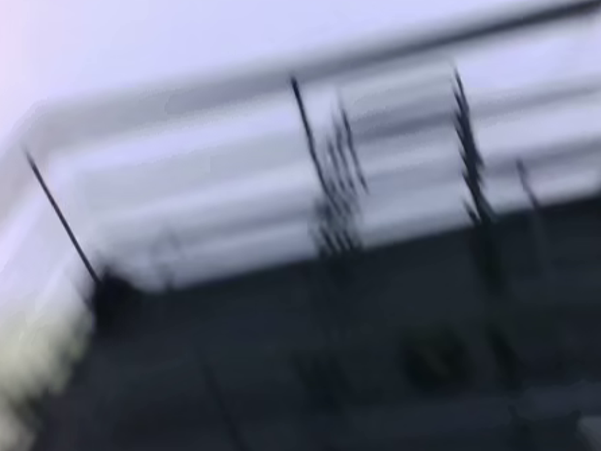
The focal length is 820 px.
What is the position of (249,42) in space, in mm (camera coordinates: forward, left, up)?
(535, 33, 118)

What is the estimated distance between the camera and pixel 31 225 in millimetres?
624

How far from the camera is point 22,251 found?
637 mm

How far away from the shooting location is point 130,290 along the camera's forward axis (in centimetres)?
64.0

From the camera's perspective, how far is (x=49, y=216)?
61.9cm

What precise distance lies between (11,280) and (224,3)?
11.42 inches

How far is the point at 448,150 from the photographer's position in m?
0.562

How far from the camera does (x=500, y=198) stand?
0.565 m

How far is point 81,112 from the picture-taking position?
0.572m

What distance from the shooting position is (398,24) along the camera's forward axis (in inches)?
20.52

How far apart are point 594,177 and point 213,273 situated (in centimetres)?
28.3

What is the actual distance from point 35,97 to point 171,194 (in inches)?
4.49

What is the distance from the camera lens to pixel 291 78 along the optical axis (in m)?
0.543

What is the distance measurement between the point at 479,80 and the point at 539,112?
47mm

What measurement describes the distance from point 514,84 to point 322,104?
0.124 m

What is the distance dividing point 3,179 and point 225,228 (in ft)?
0.544

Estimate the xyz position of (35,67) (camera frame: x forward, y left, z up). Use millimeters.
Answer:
(557, 178, 106)

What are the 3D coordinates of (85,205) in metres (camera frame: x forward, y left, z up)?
(0.612, 0.160, 0.015)
